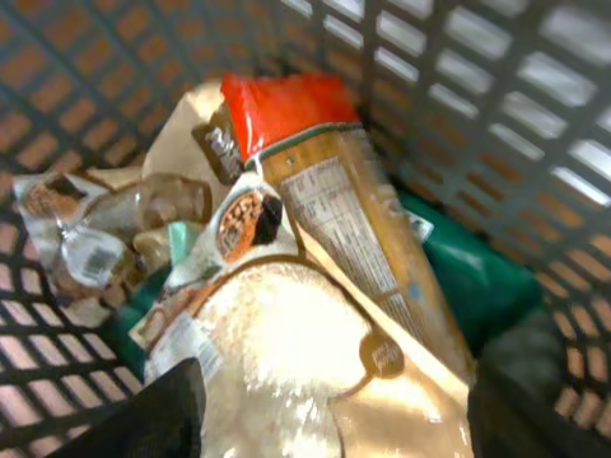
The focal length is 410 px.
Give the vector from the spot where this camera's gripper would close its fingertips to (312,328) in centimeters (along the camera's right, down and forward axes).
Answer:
(-0.4, 1.0, 9.1)

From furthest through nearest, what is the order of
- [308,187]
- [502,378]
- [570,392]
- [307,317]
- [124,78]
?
1. [124,78]
2. [570,392]
3. [308,187]
4. [307,317]
5. [502,378]

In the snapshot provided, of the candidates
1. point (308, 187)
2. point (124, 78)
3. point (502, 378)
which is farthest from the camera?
point (124, 78)

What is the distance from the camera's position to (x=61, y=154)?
0.301 metres

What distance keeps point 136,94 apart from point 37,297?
159 millimetres

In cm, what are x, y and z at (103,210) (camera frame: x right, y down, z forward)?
(-14.6, -1.3, 31.2)

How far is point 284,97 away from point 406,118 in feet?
0.241

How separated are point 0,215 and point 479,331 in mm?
329

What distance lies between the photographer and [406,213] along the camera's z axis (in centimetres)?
24.9

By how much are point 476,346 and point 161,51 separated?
0.303 metres

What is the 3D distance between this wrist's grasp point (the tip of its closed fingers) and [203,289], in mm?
136

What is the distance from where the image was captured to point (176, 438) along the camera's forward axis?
82 millimetres

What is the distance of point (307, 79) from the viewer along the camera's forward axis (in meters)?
0.257

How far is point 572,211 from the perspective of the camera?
0.655ft

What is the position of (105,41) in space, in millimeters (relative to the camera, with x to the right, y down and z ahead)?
(-129, -122, 277)

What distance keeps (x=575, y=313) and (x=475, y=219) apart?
0.089m

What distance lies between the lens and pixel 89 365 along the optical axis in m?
0.268

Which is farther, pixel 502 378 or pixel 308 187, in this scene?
pixel 308 187

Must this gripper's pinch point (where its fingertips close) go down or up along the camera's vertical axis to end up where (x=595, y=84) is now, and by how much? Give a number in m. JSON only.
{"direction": "up", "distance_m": 0.087}

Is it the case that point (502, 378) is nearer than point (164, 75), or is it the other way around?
point (502, 378)

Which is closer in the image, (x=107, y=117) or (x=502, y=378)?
(x=502, y=378)

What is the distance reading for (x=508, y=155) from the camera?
0.203 m

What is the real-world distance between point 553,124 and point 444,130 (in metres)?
0.064

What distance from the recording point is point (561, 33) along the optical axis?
0.136 m

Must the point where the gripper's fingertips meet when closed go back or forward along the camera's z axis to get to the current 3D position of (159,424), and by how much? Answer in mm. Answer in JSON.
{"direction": "back", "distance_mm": 21}

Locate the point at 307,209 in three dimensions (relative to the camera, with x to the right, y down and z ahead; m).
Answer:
(0.002, -0.011, 0.226)

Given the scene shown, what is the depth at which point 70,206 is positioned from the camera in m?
0.310
